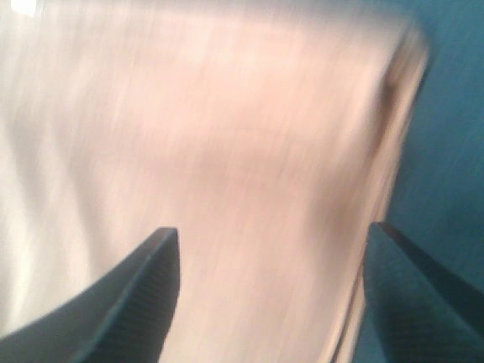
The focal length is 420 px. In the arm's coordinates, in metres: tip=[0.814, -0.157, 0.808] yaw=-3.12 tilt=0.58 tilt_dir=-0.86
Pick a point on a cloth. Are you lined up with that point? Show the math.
Cloth: at (230, 111)
Going straight down, the gripper lands at: (323, 230)
Offset right in the picture ≈ -0.047 m
Offset up in the picture ≈ 0.055 m
Picture right, in the arm's axes = (cos(yaw), sin(yaw)) = (cos(-3.12), sin(-3.12)) = (-1.000, -0.022)
Picture up, in the arm's axes = (-sin(yaw), cos(yaw)) = (0.022, -1.000)
Move = offset right * picture right + offset up * picture up = -0.047 * (-1.000, -0.022) + 0.055 * (0.022, -1.000) = (0.048, -0.054) m
Goal = tip + move = (0.814, -0.157) + (0.048, -0.054) = (0.862, -0.211) m
Length of the move = sqrt(0.048^2 + (-0.054)^2) = 0.072 m
Lined up (within 0.02 m)? 0.072 >= 0.02, so no
